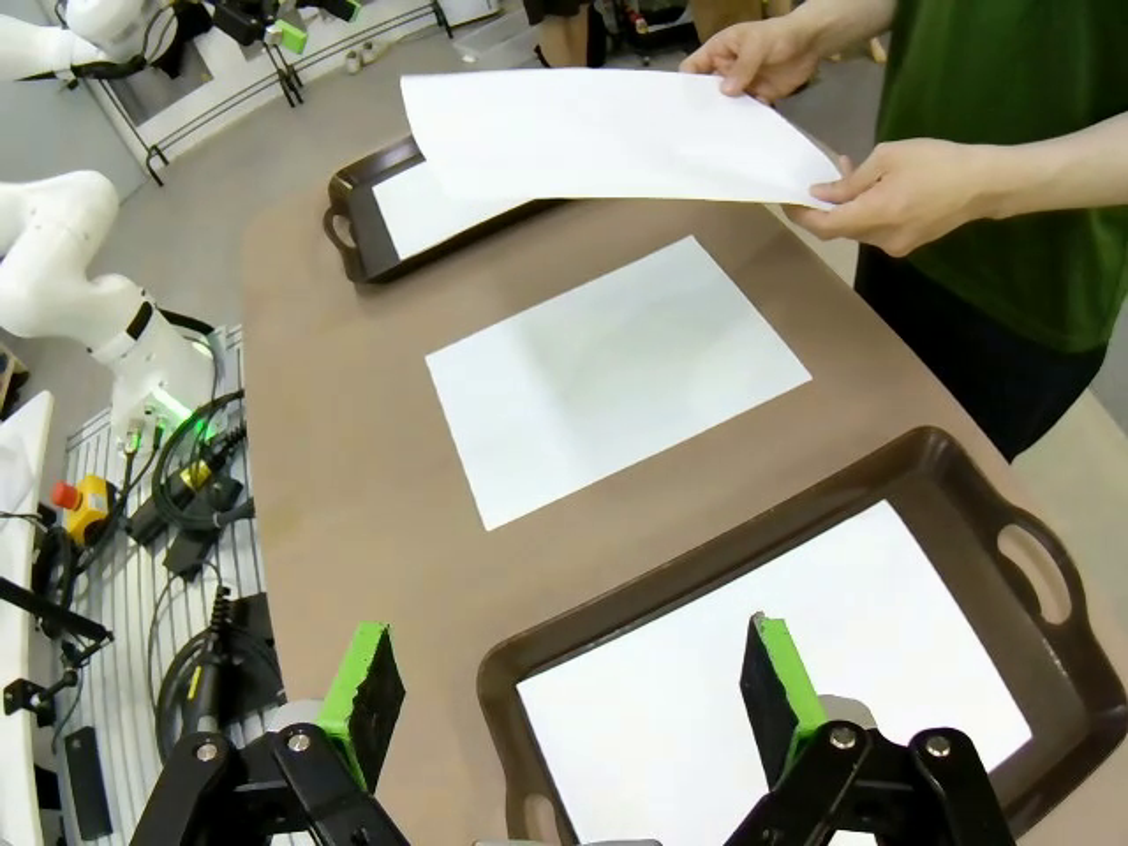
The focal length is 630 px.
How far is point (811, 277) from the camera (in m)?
0.554
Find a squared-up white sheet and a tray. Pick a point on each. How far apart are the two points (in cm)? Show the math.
Squared-up white sheet: at (631, 362), depth ≈ 54.4 cm
Tray: at (1060, 677), depth ≈ 31.8 cm
Difference across the image ≈ 36.7 cm
Depth difference = 54.4 - 31.8 = 22.6 cm
Distance = sqrt(difference across the image^2 + depth difference^2) = sqrt(36.7^2 + 22.6^2) = 43.1 cm
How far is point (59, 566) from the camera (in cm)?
74.3
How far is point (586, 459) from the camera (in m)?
0.503
